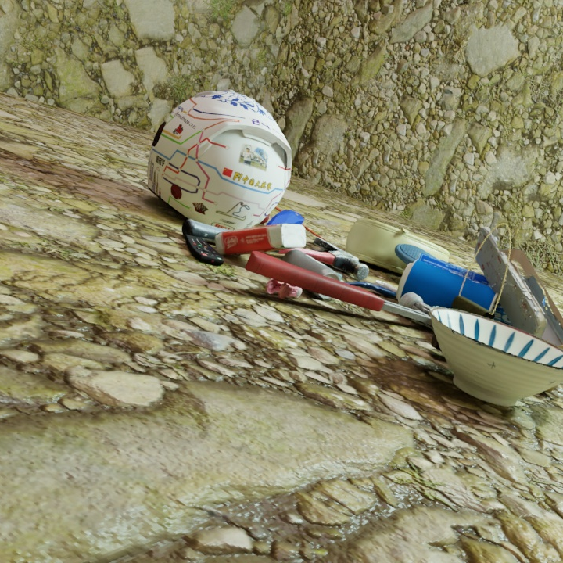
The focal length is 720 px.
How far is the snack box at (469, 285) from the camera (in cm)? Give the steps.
Opposite edges: (402, 289), (511, 315)
True size ~ 18.8 cm
Size in the image = sqrt((511 - 402)**2 + (315 - 289)**2) = 112 px
Depth = focal length * true size / size in the image = 720 * 18.8 / 112 = 120.9 cm
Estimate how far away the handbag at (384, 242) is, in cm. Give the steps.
Opposite edges: (351, 227), (448, 260)
True size ~ 21.6 cm
Size in the image = sqrt((448 - 351)**2 + (260 - 227)**2) = 102 px
Depth = focal length * true size / size in the image = 720 * 21.6 / 102 = 152.5 cm
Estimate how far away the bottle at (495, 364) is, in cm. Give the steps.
Opposite edges: (447, 364), (562, 360)
True size ~ 15.7 cm
Size in the image = sqrt((562 - 447)**2 + (364 - 360)**2) = 115 px
Depth = focal length * true size / size in the image = 720 * 15.7 / 115 = 98.3 cm
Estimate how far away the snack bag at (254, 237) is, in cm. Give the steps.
Opposite edges: (214, 243), (305, 233)
True size ~ 13.5 cm
Size in the image = sqrt((305 - 214)**2 + (243 - 233)**2) = 92 px
Depth = focal length * true size / size in the image = 720 * 13.5 / 92 = 105.7 cm
